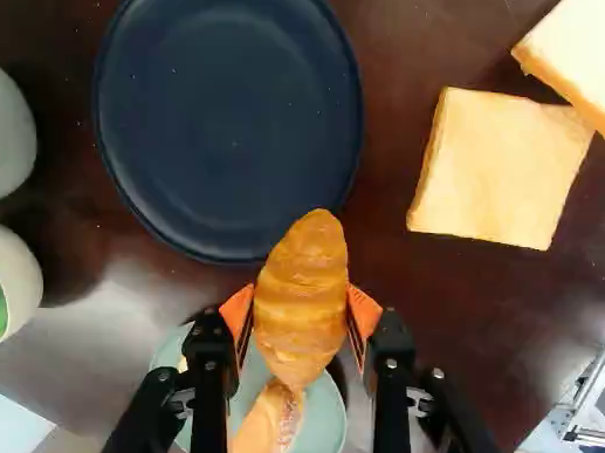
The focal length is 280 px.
The true width of the bread slices is 11.0 cm.
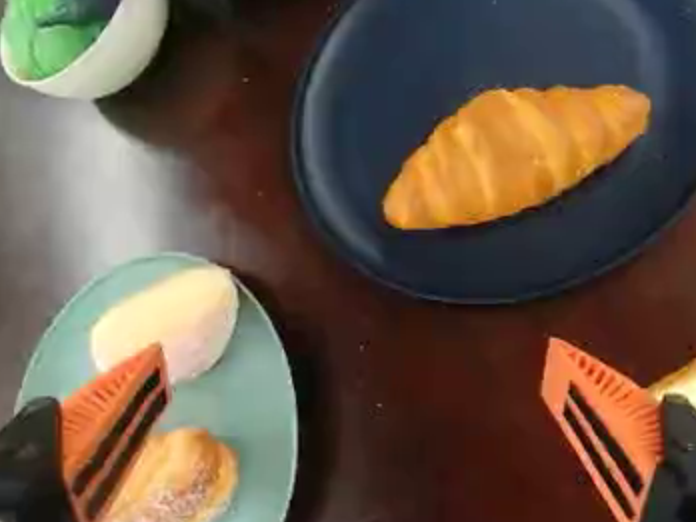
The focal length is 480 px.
The true width of the golden-brown croissant is 6.5 cm.
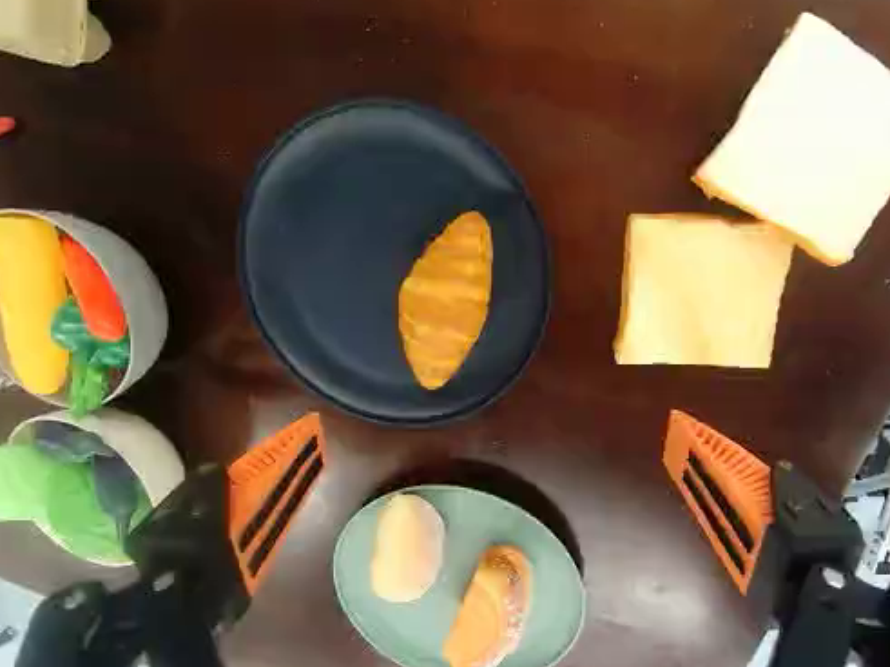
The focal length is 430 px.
The true width of the dark plate at (327, 274) is 25.3 cm.
